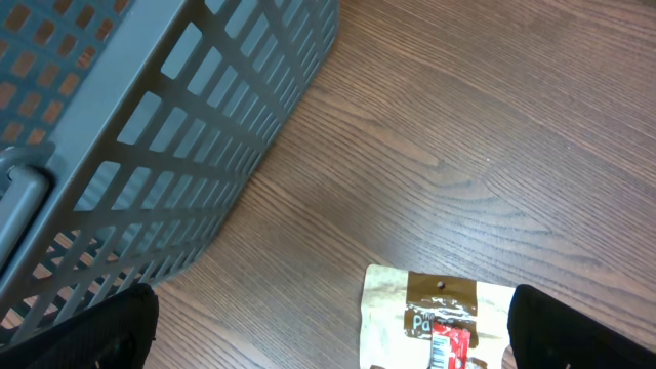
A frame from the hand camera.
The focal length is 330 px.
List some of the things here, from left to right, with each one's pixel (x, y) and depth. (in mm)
gray plastic basket: [130, 131]; 150 mm
white and brown packet: [398, 306]; 334 mm

